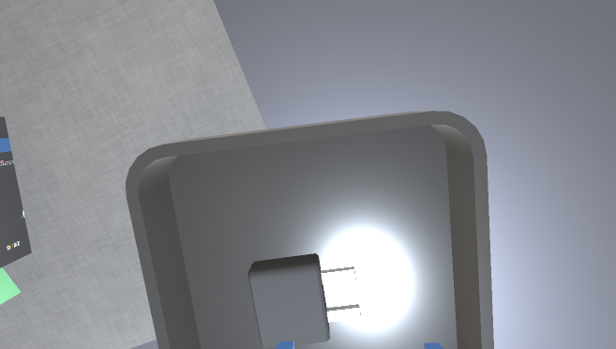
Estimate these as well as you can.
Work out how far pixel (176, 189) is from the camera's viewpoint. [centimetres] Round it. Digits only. 21
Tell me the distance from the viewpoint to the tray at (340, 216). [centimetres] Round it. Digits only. 21
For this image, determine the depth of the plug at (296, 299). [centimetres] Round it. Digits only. 20
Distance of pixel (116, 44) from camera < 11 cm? no
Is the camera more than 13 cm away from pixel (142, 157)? yes
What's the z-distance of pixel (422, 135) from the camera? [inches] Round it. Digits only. 8
